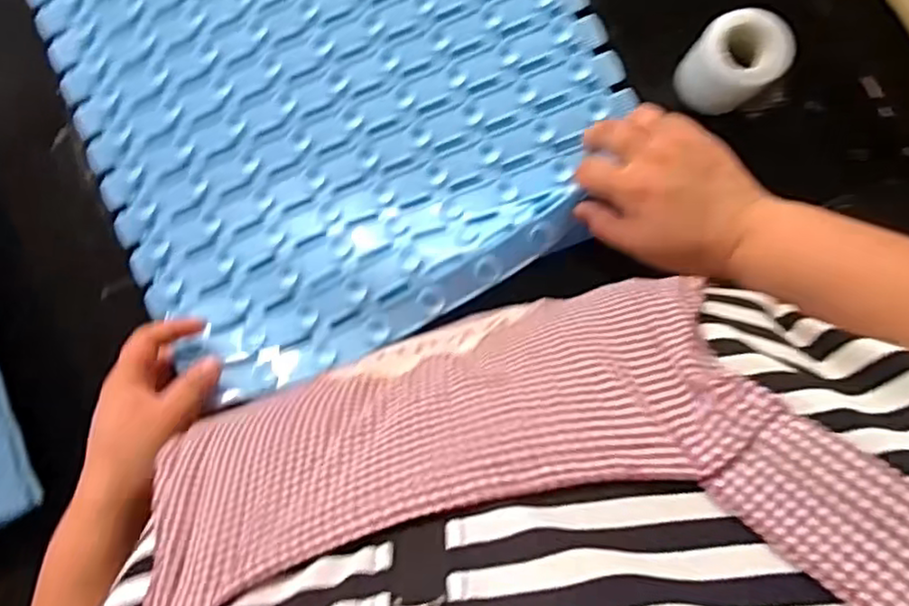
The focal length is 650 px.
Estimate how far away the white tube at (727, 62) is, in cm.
50.8
